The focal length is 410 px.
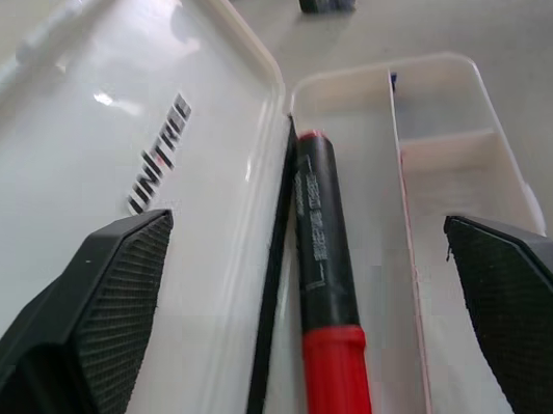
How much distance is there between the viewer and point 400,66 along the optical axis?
7.67 inches

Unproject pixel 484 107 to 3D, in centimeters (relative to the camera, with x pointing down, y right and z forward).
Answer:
(-4.3, 9.0, 17.5)

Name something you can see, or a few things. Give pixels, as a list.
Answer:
- divider (406, 252)

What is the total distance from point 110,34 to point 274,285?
9.8 cm

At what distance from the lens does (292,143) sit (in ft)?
0.596

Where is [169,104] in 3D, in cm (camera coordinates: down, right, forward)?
(-3.5, -3.7, 14.0)

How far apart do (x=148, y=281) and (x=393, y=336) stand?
0.083m

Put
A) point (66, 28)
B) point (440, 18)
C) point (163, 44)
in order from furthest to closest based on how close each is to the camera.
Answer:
point (440, 18), point (163, 44), point (66, 28)

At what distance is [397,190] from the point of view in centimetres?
17.1

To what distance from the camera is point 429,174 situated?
172 millimetres

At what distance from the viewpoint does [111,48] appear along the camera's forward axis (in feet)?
0.413

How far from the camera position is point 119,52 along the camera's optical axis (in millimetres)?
128

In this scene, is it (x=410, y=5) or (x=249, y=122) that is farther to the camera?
(x=410, y=5)

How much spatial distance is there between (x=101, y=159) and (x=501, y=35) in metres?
0.220

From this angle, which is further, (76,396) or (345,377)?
(345,377)

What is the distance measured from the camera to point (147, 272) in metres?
0.085

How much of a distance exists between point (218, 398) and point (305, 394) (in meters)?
0.028

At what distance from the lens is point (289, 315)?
5.65 inches
